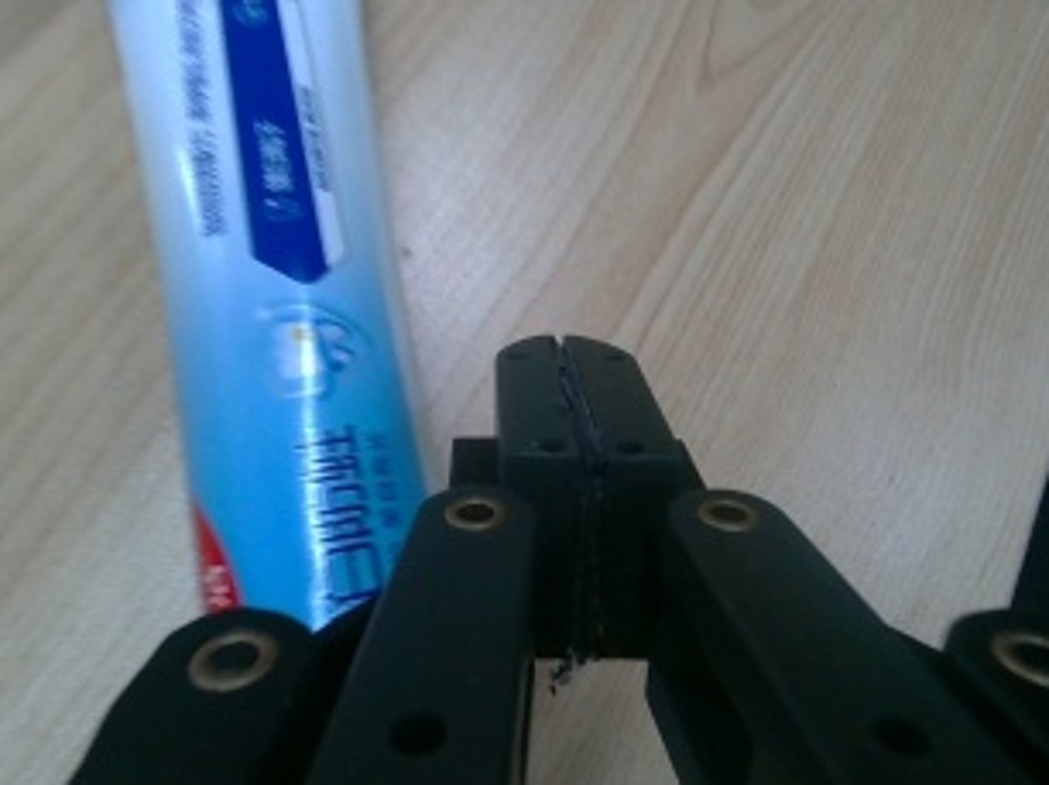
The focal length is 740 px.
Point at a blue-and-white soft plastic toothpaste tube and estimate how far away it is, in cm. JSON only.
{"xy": [245, 77], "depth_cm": 12.9}
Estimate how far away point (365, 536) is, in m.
0.104
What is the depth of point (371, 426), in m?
0.109
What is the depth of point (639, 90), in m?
0.170
